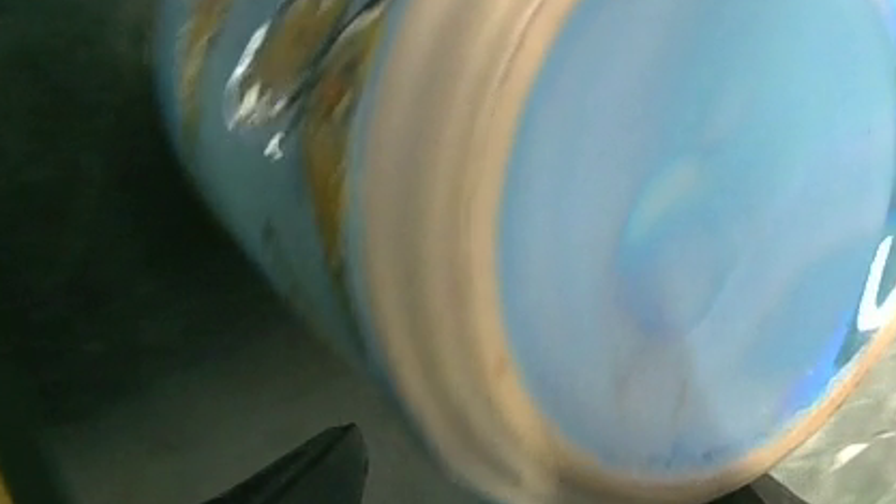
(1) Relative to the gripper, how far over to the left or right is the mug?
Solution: Should be 8 mm to the right.
